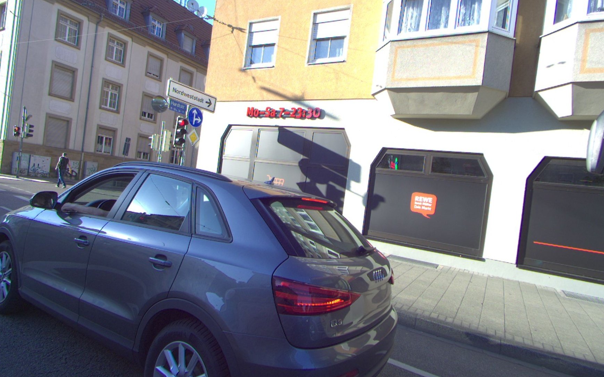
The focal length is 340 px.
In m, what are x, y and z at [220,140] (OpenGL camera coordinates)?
(-2.95, 1.65, -12.26)

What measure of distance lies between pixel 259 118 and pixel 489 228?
24.4ft

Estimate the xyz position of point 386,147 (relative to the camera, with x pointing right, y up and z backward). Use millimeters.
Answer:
(2293, 1063, -9361)

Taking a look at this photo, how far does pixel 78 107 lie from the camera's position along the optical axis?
24032 mm

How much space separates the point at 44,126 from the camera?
73.5 feet

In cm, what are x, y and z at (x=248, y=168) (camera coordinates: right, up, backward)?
(-182, 65, -1163)

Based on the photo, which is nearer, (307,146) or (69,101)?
(307,146)

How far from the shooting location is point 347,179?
9834 millimetres

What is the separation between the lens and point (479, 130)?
8328 mm

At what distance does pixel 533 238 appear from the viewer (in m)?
7.76

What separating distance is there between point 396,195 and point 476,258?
238 cm

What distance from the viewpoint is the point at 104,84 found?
25.6 metres

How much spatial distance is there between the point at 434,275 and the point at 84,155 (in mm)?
25733

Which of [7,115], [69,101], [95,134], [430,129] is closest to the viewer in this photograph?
[430,129]

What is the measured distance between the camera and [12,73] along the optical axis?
20.8 m

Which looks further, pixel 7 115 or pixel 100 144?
pixel 100 144

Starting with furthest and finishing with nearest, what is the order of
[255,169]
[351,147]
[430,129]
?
1. [255,169]
2. [351,147]
3. [430,129]

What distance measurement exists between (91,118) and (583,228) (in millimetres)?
28200

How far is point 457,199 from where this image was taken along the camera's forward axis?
852cm

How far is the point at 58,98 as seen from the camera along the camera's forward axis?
22.8 metres

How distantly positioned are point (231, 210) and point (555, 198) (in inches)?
321

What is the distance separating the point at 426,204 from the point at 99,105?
25358 mm
